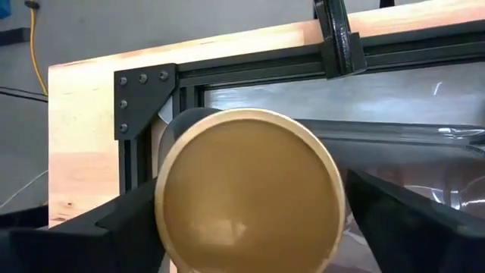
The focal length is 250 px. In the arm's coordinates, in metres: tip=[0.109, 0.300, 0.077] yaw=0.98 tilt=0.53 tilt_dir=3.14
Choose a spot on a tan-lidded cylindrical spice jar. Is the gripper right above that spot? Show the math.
Tan-lidded cylindrical spice jar: pixel (250, 189)
Where the gripper would land: (267, 181)
Offset right in the picture ≈ 0.000 m
Offset up in the picture ≈ 0.000 m
Picture right, in the arm's axes = (cos(yaw), sin(yaw)) = (cos(0.98), sin(0.98)) = (0.557, 0.830)
Picture up, in the arm's axes = (-sin(yaw), cos(yaw)) = (-0.830, 0.557)
Move = offset right * picture right + offset up * picture up = 0.000 * (0.557, 0.830) + 0.000 * (-0.830, 0.557) = (0.000, 0.000) m
Goal = tip + move = (0.109, 0.300) + (0.000, 0.000) = (0.109, 0.300) m
Length of the move = sqrt(0.000^2 + 0.000^2) = 0.000 m
Lined up (within 0.02 m)? 0.000 < 0.02, so yes
